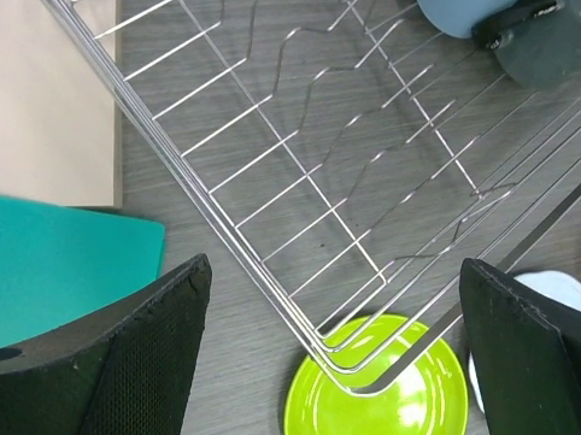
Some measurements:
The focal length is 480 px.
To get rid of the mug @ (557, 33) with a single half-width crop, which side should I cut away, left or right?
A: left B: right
B

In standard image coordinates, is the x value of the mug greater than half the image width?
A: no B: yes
B

